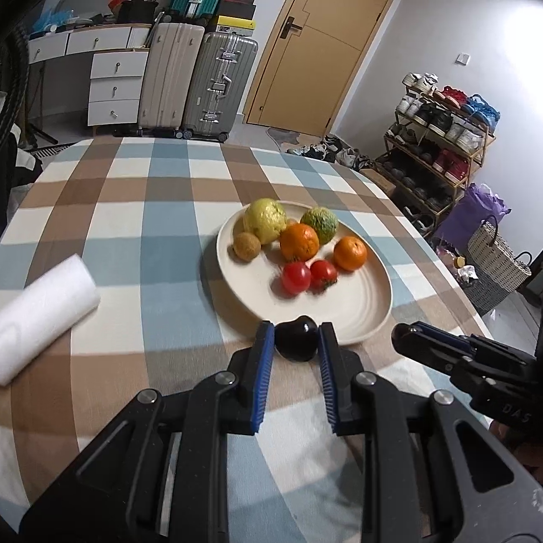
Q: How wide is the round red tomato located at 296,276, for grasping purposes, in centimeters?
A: About 2.8 centimeters
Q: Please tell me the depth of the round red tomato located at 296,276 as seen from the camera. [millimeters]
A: About 237 millimeters
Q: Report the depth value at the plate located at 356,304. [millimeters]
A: About 275 millimeters
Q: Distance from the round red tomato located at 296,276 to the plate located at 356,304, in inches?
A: About 3.3 inches
